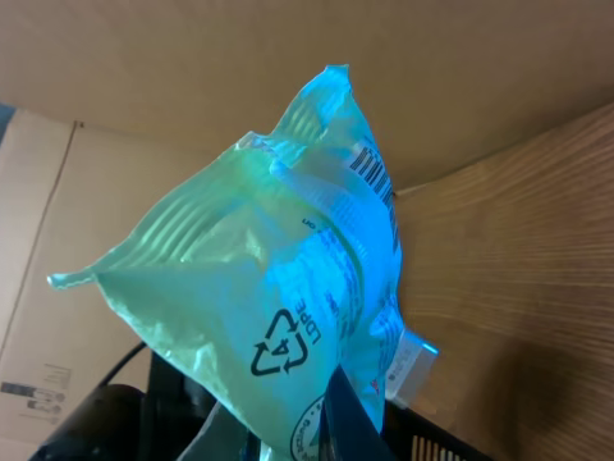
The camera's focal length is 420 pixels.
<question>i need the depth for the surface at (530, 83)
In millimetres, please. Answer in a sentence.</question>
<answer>Seen from the camera, the surface at (530, 83) lies at a depth of 272 mm.</answer>
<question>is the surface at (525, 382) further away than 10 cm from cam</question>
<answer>Yes</answer>
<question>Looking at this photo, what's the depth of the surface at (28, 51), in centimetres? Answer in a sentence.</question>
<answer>Along the camera's viewing axis, the surface at (28, 51) is 42.0 cm out.</answer>
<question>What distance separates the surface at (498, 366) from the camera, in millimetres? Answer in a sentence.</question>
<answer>Looking through the camera, the surface at (498, 366) is about 320 mm away.</answer>
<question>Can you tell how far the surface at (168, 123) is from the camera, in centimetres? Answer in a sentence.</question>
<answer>The camera is separated from the surface at (168, 123) by 58.3 cm.</answer>
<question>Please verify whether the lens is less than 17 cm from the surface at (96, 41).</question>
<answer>No</answer>
